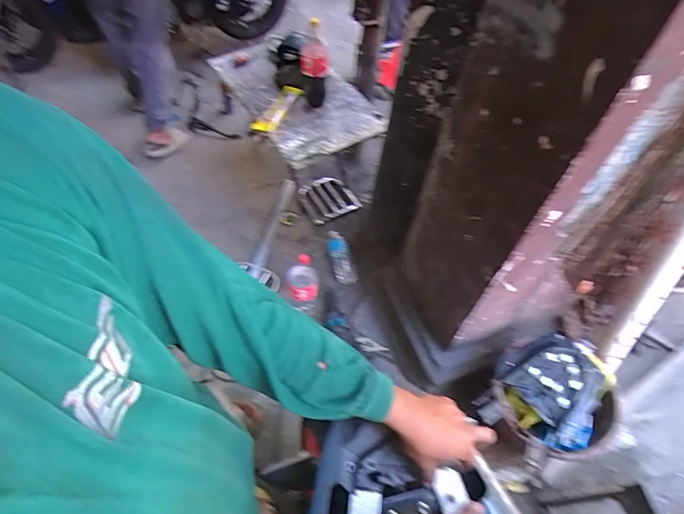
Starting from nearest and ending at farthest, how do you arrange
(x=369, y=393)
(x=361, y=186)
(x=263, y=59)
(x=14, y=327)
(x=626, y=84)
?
(x=14, y=327)
(x=369, y=393)
(x=626, y=84)
(x=263, y=59)
(x=361, y=186)

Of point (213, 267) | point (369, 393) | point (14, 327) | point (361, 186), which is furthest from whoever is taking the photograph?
point (361, 186)

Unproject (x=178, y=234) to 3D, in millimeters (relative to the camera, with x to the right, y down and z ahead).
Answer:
(-142, -20, 368)

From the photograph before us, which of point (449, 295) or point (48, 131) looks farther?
point (449, 295)

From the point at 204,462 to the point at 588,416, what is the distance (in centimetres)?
124.4

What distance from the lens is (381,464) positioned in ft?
1.949

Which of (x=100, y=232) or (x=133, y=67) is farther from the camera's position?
(x=133, y=67)

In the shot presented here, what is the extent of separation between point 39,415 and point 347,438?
1.519 ft

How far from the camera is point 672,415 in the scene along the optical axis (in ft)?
5.192

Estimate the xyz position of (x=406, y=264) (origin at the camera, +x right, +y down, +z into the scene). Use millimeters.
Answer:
(249, 27, 1649)

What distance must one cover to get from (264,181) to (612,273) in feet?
4.879

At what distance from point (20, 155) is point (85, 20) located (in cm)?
247.8

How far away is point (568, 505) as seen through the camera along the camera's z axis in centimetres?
138.1

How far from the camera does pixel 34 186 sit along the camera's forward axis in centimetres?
23.5

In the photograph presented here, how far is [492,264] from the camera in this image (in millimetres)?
1110

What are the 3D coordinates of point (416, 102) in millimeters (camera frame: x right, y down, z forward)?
(223, -461, 1272)

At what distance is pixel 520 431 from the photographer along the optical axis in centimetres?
119.9

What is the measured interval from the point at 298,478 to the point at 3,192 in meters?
0.597

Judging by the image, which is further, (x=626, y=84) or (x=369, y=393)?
(x=626, y=84)

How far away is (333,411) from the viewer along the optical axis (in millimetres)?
499

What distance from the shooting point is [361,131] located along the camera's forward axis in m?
1.688

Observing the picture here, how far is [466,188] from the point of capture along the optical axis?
44.47 inches

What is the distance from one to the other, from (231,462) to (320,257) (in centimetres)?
148.7
